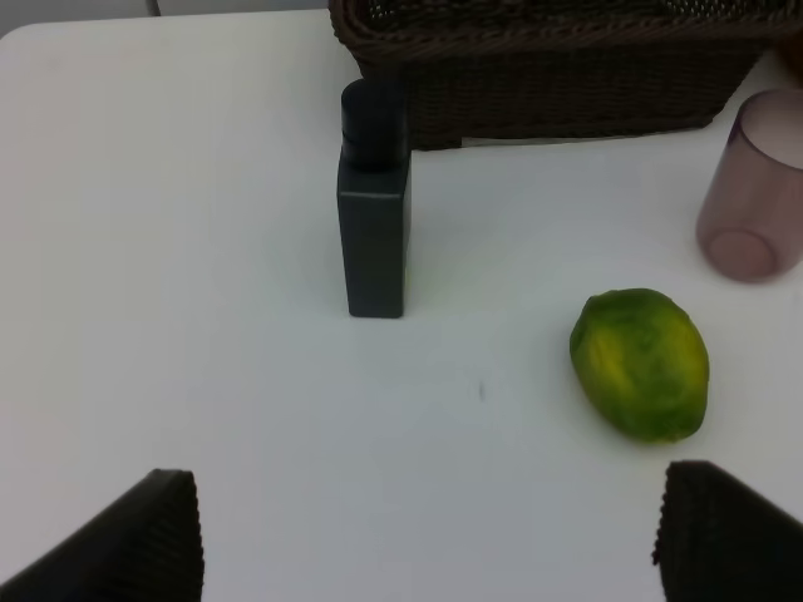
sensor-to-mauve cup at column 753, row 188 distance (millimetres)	417
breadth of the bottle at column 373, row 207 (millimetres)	35
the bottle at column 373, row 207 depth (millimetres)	368
